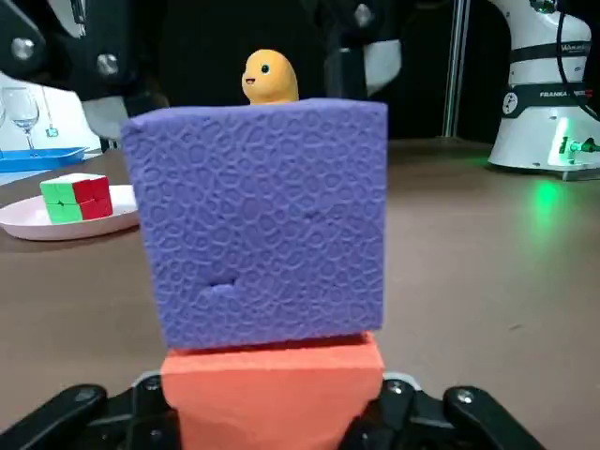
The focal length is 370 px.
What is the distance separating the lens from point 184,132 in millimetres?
75

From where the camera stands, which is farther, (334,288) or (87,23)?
(87,23)

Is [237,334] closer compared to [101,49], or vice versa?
[237,334]

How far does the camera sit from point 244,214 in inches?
3.20

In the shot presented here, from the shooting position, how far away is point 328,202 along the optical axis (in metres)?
0.08

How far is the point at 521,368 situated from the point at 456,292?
0.08 metres

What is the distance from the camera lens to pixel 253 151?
7.8 centimetres

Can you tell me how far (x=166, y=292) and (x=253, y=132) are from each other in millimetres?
42

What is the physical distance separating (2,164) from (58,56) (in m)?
0.95

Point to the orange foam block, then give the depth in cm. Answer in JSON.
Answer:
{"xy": [273, 395], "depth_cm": 9.2}

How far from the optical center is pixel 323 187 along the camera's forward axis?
0.265ft

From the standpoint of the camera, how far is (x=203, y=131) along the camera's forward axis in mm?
75

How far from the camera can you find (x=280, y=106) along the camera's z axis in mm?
79

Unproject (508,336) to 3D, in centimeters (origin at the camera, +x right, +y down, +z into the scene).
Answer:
(12.0, 6.1, 20.9)

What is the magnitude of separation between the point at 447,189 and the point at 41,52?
0.53 m

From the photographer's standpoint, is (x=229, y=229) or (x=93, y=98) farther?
(x=93, y=98)

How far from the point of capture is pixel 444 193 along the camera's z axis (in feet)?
1.74

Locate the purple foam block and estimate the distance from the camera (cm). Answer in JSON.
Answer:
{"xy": [258, 220], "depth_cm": 8.1}

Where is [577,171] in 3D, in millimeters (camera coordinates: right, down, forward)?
(464, -99, 605)
